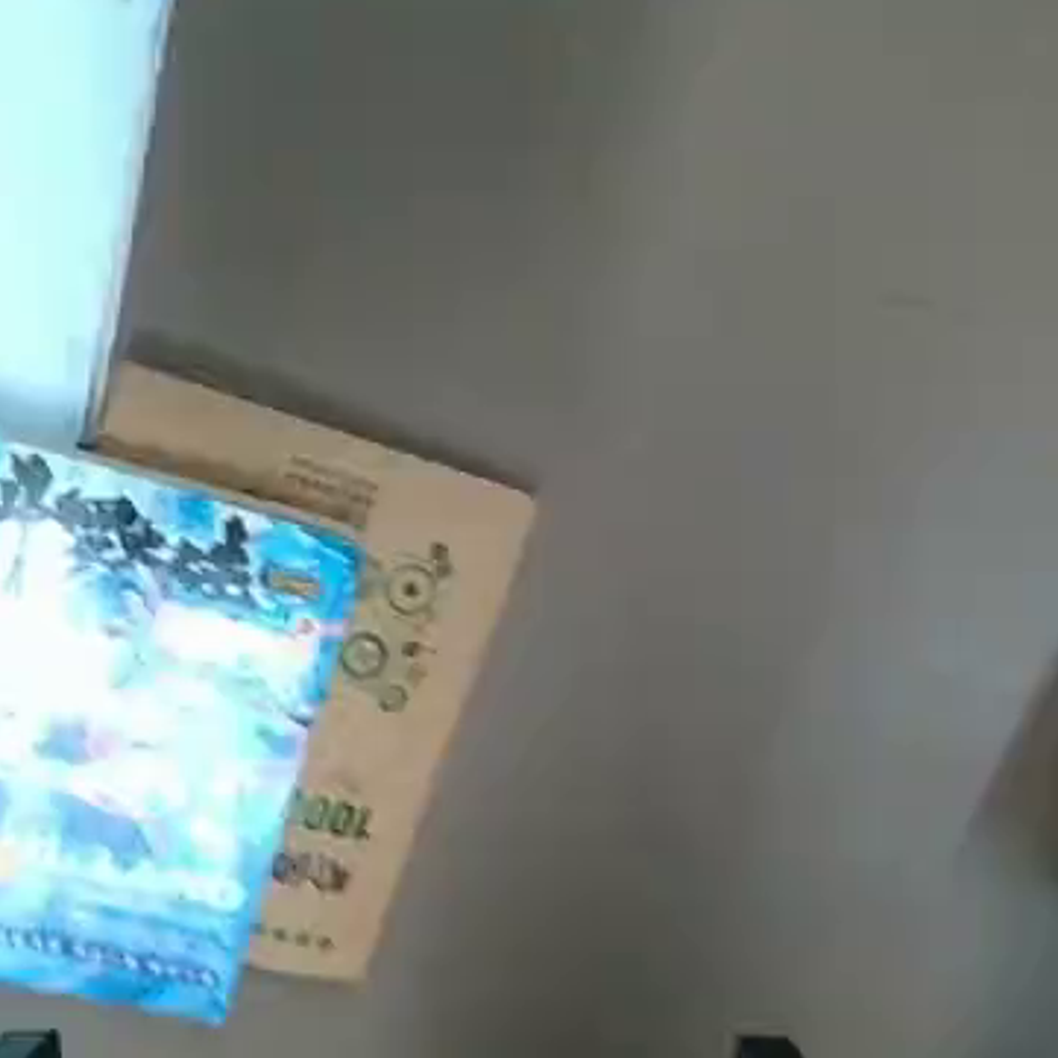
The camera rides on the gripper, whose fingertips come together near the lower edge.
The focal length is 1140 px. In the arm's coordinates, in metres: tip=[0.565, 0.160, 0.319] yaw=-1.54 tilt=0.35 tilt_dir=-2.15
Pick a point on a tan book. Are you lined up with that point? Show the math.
Tan book: pixel (402, 619)
Going straight down, the gripper lands at: (232, 585)
Gap right in the picture ~ 0.068 m
Gap up in the picture ~ -0.025 m
Picture right, in the arm's axes = (cos(yaw), sin(yaw)) = (cos(-1.54), sin(-1.54)) = (0.031, -1.000)
Picture up, in the arm's axes = (-sin(yaw), cos(yaw)) = (1.000, 0.031)
Move = gap right * picture right + gap up * picture up = 0.068 * (0.031, -1.000) + (-0.025) * (1.000, 0.031) = (-0.023, -0.069) m
Goal = tip + move = (0.565, 0.160) + (-0.023, -0.069) = (0.542, 0.091) m
Length of the move = sqrt((-0.023)**2 + (-0.069)**2) = 0.073 m
Lined up (within 0.02 m)? 0.073 >= 0.02, so no
